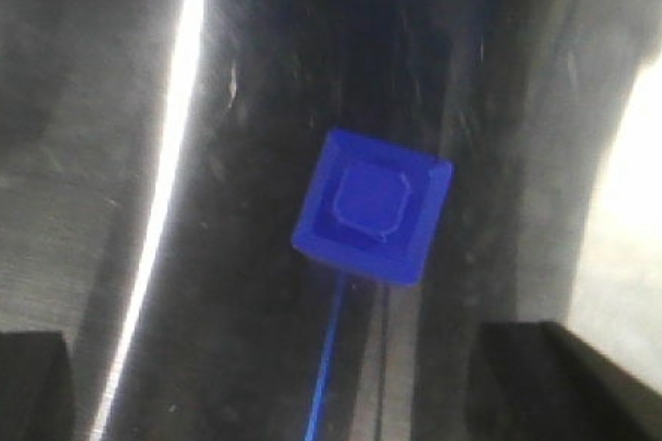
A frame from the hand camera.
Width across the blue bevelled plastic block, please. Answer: 4.5 cm
